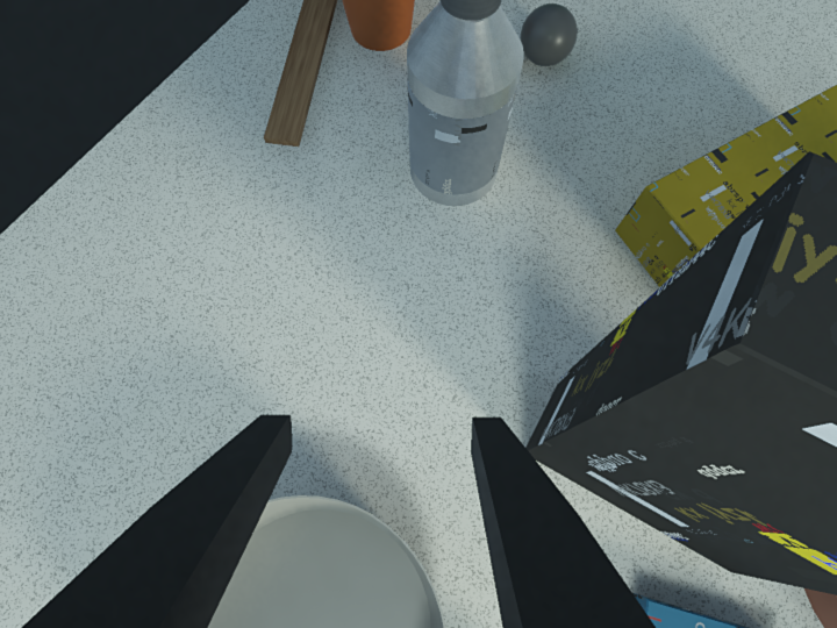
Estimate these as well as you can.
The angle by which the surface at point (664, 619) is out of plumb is 90°.
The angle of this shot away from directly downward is 20°.
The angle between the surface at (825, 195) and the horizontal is 0°.
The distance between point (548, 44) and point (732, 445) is 33.5 centimetres.
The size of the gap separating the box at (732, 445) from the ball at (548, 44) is 23.8 centimetres.
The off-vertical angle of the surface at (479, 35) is 32°.
